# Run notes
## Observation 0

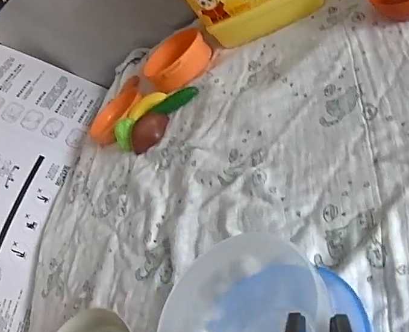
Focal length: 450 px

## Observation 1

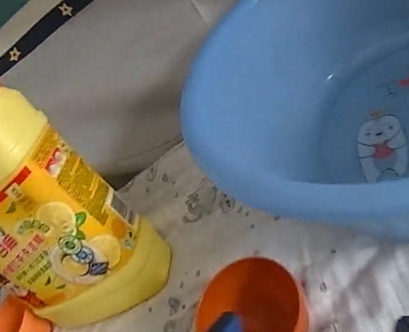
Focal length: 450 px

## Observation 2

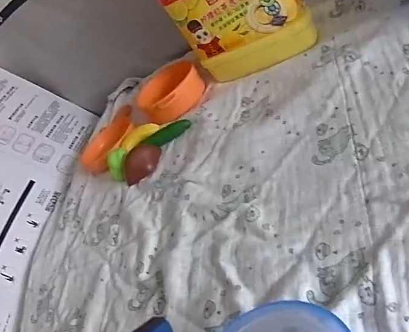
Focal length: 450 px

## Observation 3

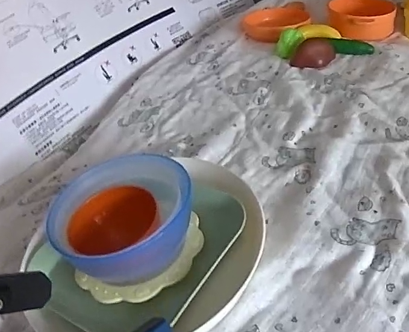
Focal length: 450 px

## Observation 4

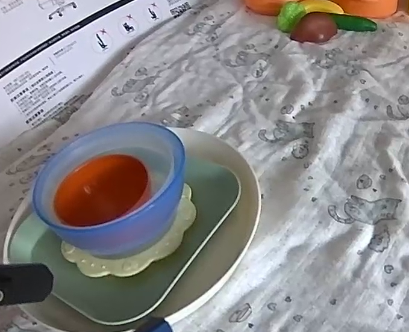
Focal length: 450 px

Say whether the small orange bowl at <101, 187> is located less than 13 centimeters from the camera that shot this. nope
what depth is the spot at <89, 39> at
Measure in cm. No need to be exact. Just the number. 55
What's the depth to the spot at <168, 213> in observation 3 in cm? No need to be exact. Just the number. 28
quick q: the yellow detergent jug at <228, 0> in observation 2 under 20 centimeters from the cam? nope
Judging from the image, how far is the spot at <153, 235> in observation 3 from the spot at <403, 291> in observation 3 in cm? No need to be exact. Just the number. 16
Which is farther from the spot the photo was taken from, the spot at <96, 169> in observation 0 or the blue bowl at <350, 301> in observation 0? spot at <96, 169> in observation 0
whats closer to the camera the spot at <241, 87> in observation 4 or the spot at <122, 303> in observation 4 spot at <122, 303> in observation 4
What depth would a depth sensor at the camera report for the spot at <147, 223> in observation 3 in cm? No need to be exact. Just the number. 29
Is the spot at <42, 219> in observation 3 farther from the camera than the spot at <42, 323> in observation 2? nope
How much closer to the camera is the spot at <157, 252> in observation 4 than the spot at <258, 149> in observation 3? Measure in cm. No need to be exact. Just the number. 12
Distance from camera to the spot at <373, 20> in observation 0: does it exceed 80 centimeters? nope
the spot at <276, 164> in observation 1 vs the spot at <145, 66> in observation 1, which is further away spot at <145, 66> in observation 1
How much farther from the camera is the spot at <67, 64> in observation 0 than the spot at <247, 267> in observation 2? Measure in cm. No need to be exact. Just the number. 52
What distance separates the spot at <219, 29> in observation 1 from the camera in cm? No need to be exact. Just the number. 32
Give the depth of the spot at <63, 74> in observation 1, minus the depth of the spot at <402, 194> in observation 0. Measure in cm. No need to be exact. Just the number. 17
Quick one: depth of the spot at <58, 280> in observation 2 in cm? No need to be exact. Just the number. 51
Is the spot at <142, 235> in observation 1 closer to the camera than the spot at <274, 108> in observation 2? yep
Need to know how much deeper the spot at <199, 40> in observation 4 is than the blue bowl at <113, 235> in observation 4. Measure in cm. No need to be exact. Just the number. 28
